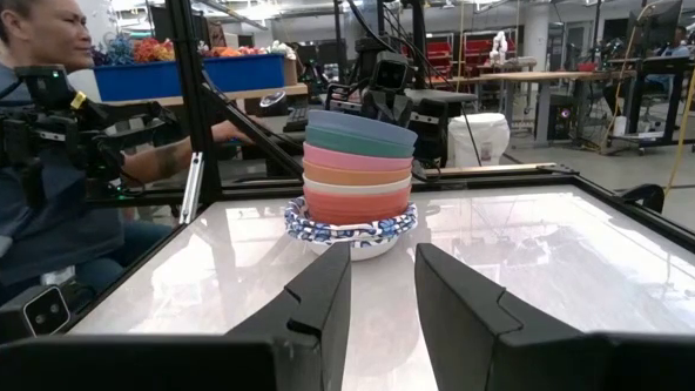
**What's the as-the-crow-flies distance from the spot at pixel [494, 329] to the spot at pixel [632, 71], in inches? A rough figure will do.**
They're about 222 inches apart.

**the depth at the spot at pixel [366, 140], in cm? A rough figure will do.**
About 48 centimetres.

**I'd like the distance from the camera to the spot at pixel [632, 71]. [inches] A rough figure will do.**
173 inches or so.

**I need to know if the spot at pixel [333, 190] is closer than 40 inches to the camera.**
yes

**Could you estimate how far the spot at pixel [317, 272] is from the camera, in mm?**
Somewhere near 83 millimetres.

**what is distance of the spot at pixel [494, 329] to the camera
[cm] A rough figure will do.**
About 6 centimetres.

